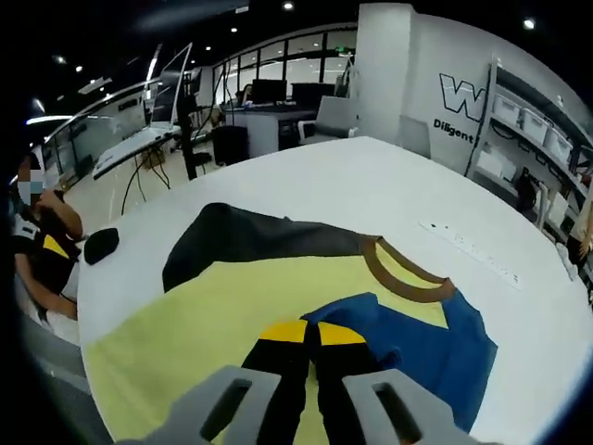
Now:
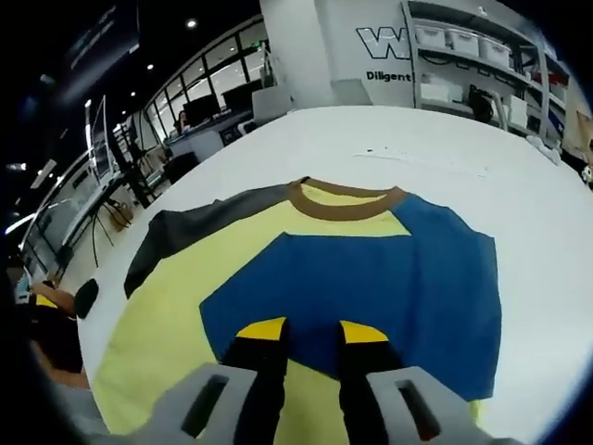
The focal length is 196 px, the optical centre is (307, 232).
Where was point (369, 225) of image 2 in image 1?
[422, 310]
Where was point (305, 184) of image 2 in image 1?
[379, 245]
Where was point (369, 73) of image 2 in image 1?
[436, 121]
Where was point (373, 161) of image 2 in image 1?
[432, 238]
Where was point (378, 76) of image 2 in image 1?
[444, 127]
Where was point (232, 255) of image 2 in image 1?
[302, 294]
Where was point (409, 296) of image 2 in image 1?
[432, 376]
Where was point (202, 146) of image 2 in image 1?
[257, 126]
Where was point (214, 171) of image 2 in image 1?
[280, 173]
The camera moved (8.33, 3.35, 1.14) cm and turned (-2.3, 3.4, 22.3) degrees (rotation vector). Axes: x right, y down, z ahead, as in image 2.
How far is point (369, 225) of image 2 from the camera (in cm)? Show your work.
Match in image 1: (422, 310)
Lens distortion: too large to triangulate
Depth by eye ≈ 18.1 cm
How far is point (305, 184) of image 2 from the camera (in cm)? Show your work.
Match in image 1: (379, 245)
Lens distortion: small
With the camera's turn undone = (379, 245) rotated by (2.3, -3.4, -22.3) degrees = (364, 212)
Shift in x = 364 − 305 = 59 px
Pixels from centre = 364 − 307 = 57 px
Depth = (focal length × move right − pixels from centre × move ahead) / shift = (196 × 8.33 − 57 × 1.14) / 59 = (1632.68 − 64.98) / 59 = 1567.7 / 59 = 26.6 cm
